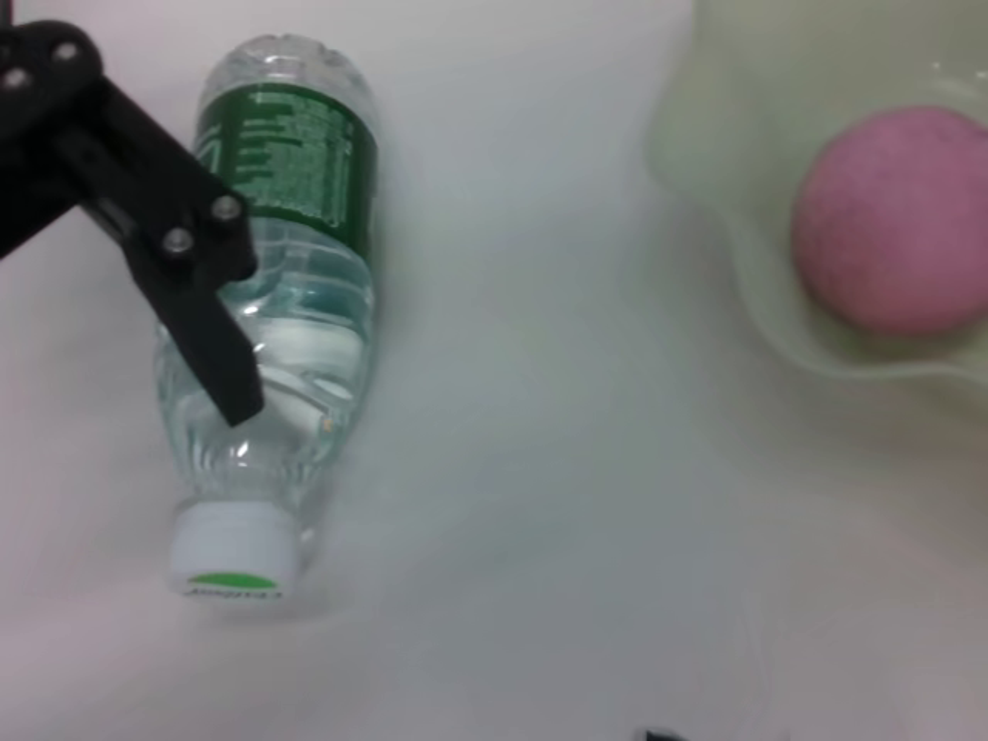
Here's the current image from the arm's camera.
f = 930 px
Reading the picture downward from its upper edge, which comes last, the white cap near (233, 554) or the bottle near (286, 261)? The white cap.
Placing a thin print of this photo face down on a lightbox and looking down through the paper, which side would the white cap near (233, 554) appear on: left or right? Right.
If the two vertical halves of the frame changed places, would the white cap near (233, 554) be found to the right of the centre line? Yes.
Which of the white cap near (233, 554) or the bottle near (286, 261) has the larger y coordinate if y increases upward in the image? The bottle.
